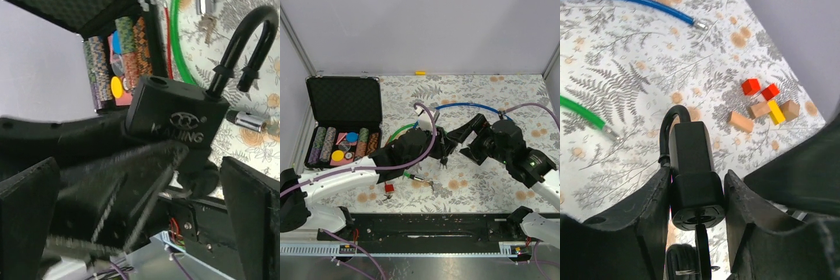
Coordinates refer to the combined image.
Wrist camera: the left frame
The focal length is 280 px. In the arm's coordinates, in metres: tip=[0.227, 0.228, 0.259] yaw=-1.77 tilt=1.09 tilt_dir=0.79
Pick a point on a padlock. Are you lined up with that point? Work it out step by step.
Padlock: pixel (178, 120)
Going straight down, the gripper lands at: (140, 161)
Error right in the image ~ 0.001 m
Error up in the image ~ 0.020 m
Image right, in the arm's axes = (cos(yaw), sin(yaw)) = (cos(-1.77), sin(-1.77)) = (-0.198, -0.980)
Image up, in the arm's axes = (-sin(yaw), cos(yaw)) = (0.980, -0.198)
Move = error right * image right + error up * image up = 0.001 * (-0.198, -0.980) + 0.020 * (0.980, -0.198) = (0.019, -0.005) m
Goal = tip + move = (0.227, 0.228) + (0.019, -0.005) = (0.246, 0.223) m
Distance to move = sqrt(0.019**2 + (-0.005)**2) = 0.01965 m
Lined up (within 0.02 m)? 0.01965 < 0.02, so yes
